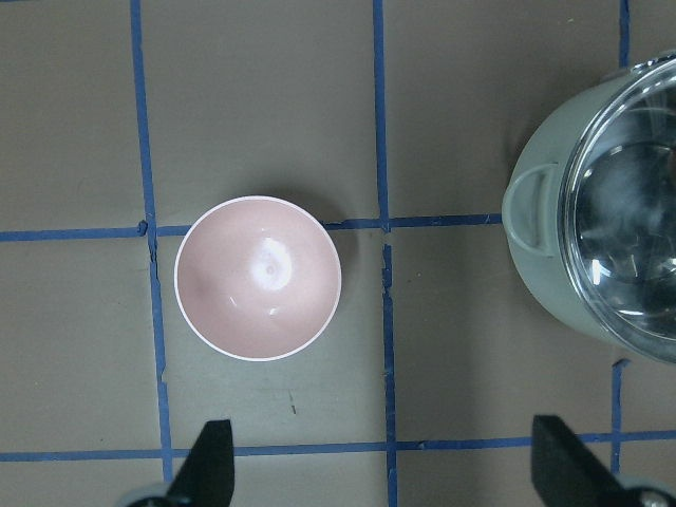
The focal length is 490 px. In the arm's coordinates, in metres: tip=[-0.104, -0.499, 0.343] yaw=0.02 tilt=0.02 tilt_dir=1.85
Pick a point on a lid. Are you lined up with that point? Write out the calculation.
Lid: at (618, 198)
Going straight down, the gripper lands at: (355, 282)
Error right in the picture ≈ 0.240 m
Error up in the picture ≈ 0.082 m
Picture right, in the arm's axes = (cos(yaw), sin(yaw)) = (cos(0.02), sin(0.02)) = (1.000, 0.020)
Picture up, in the arm's axes = (-sin(yaw), cos(yaw)) = (-0.020, 1.000)
Move = error right × picture right + error up × picture up = 0.240 × (1.000, 0.020) + 0.082 × (-0.020, 1.000) = (0.238, 0.087) m
New position = tip + move = (-0.104, -0.499) + (0.238, 0.087) = (0.134, -0.412) m
Length of the move = √(0.238² + 0.087²) = 0.253 m
Lined up (within 0.02 m)? 0.253 ≥ 0.02, so no
